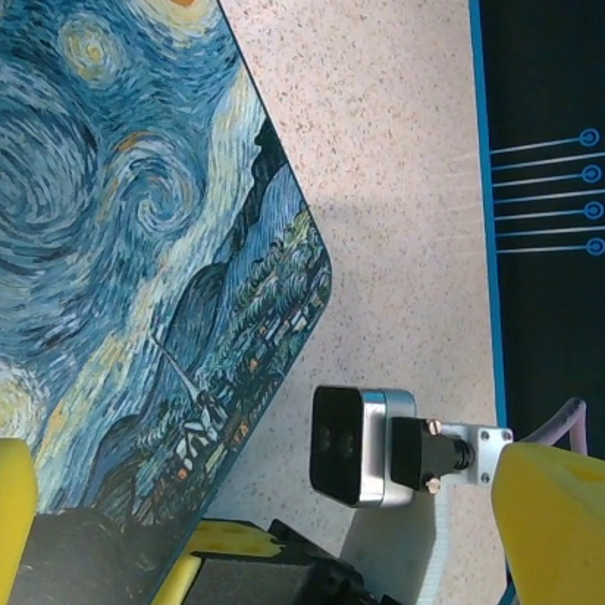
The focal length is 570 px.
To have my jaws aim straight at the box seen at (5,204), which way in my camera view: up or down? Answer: up
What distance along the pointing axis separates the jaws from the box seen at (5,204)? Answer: about 2.9 cm
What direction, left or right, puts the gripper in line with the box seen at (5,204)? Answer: left
